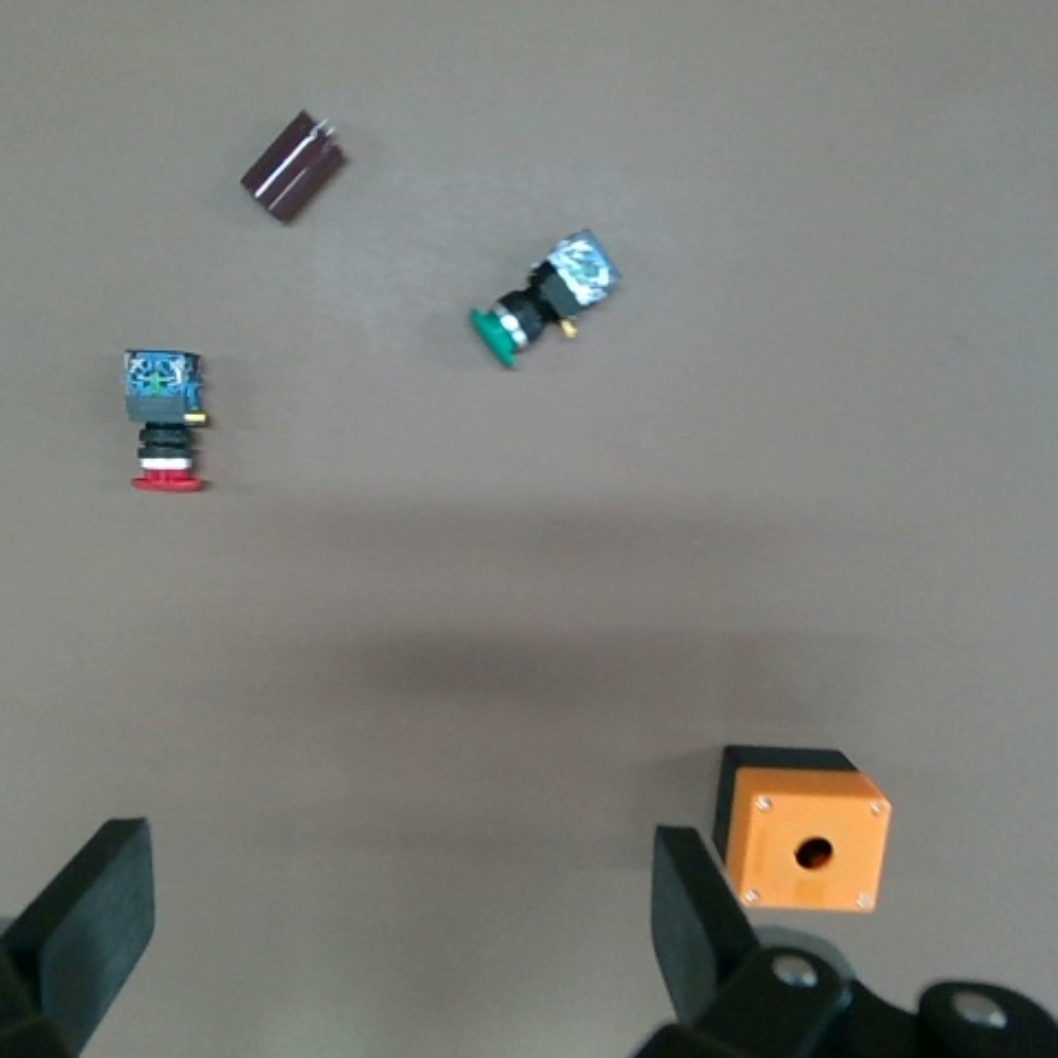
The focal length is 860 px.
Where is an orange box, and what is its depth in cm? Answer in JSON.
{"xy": [801, 832], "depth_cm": 48.1}
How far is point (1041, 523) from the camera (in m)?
0.502
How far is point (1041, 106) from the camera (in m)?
0.455
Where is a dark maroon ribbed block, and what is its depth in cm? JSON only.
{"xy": [300, 159], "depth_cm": 44.9}
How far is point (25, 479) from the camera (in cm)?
51.0
